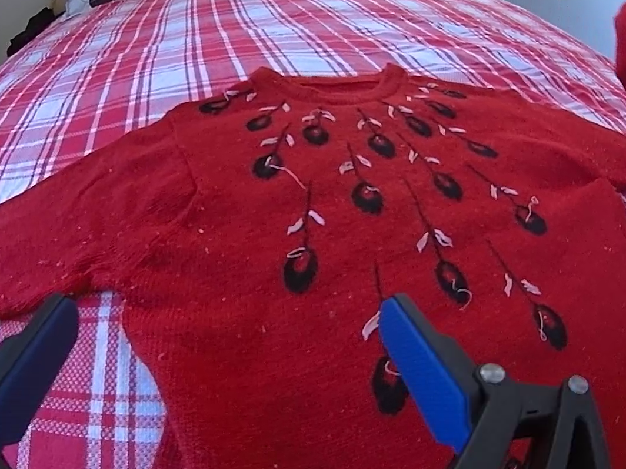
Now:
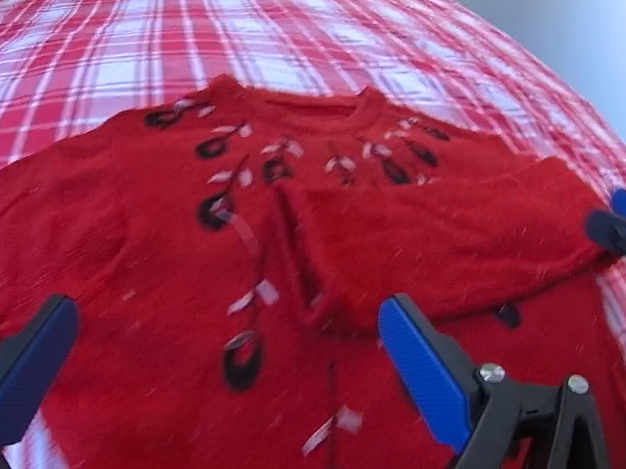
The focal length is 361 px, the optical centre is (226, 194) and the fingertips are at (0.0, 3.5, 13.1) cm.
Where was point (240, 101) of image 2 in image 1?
[278, 86]
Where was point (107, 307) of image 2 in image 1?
[181, 242]
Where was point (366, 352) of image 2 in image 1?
[406, 257]
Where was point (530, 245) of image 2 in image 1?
[551, 173]
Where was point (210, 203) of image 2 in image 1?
[261, 161]
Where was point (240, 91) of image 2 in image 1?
[277, 79]
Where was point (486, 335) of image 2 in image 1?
[513, 240]
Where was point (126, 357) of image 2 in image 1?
[199, 276]
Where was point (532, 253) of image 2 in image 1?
[553, 179]
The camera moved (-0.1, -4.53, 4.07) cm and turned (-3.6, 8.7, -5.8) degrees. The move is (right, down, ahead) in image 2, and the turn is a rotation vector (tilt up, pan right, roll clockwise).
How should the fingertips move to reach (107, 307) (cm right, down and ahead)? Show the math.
Same point in image 1: (181, 242)
Lens distortion: too large to triangulate
Depth by eye ≈ 16.5 cm
Right of the camera ≈ -5.9 cm
Down from the camera ≈ 5.5 cm
From the fingertips = (right, down, depth) - fingertips = (-5.9, 5.5, 16.5) - (0.0, 3.5, 13.1) = (-5.9, 2.0, 3.4) cm
Is that point where the fingertips would close? no
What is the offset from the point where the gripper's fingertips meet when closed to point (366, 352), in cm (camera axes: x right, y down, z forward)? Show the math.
Same point in image 1: (406, 257)
Lens distortion: too large to triangulate
Depth by eye ≈ 15.5 cm
Right of the camera ≈ 6.9 cm
Down from the camera ≈ 7.7 cm
From the fingertips = (right, down, depth) - fingertips = (6.9, 7.7, 15.5) - (0.0, 3.5, 13.1) = (6.9, 4.2, 2.4) cm
Is that point where the fingertips would close? no
